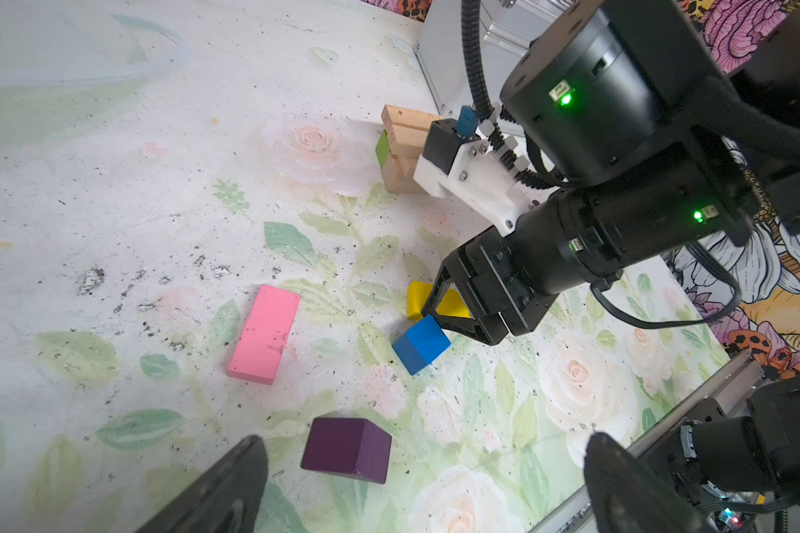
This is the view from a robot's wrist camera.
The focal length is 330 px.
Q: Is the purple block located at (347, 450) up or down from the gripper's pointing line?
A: down
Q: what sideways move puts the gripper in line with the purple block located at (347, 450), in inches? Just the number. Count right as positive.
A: -1.9
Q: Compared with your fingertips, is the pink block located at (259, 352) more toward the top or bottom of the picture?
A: top
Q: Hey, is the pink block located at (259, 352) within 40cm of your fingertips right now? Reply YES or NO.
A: YES
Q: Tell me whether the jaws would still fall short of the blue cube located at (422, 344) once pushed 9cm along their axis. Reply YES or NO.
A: YES
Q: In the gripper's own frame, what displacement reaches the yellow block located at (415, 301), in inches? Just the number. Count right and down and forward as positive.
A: [-0.3, 2.8, 7.5]
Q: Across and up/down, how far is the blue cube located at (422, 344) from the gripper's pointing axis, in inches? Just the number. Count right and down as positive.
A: [-0.1, 3.1]
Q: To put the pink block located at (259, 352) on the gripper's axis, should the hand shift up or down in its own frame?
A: down
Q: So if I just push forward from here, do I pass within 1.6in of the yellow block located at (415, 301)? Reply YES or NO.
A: NO
